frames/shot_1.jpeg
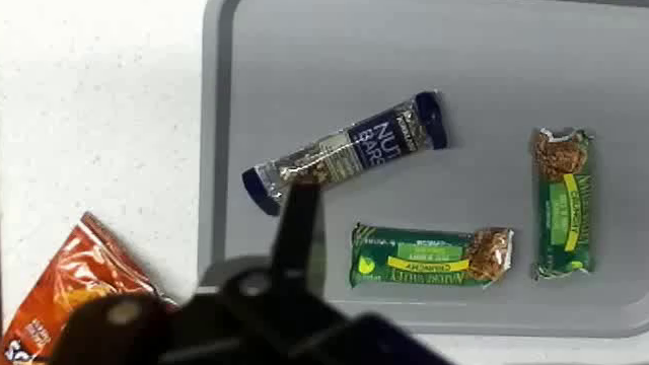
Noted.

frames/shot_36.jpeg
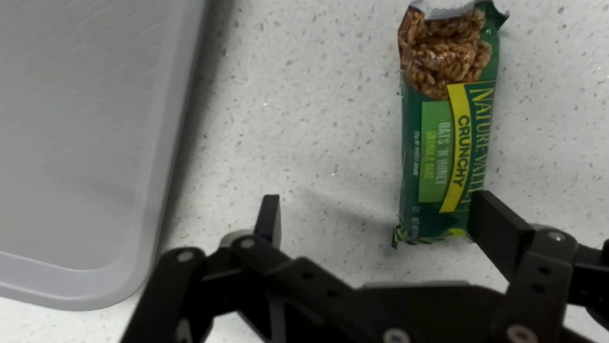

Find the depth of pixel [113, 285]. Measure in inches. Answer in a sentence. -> From the viewpoint of this photo, pixel [113, 285] is 8.7 inches away.
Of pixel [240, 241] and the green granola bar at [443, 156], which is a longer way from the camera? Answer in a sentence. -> From the camera's viewpoint, the farther of pixel [240, 241] and the green granola bar at [443, 156] is the green granola bar at [443, 156].
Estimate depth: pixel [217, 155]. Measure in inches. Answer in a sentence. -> The range from the camera to pixel [217, 155] is 7.8 inches.
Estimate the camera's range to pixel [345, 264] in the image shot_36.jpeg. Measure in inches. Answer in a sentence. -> From where the picture was taken, pixel [345, 264] in the image shot_36.jpeg is about 9.1 inches away.
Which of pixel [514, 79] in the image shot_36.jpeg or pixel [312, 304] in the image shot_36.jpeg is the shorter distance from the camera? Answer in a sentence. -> In the comparison between pixel [514, 79] in the image shot_36.jpeg and pixel [312, 304] in the image shot_36.jpeg, the closer to the camera is pixel [312, 304] in the image shot_36.jpeg.
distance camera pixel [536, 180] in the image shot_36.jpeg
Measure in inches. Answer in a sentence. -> Relative to the camera, pixel [536, 180] in the image shot_36.jpeg sits at a depth of 8.0 inches.
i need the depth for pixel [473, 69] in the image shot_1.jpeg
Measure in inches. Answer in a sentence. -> Seen from the camera, pixel [473, 69] in the image shot_1.jpeg lies at a depth of 22.3 inches.
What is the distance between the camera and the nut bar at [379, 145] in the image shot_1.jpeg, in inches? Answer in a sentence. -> Looking through the camera, the nut bar at [379, 145] in the image shot_1.jpeg is about 22.3 inches away.
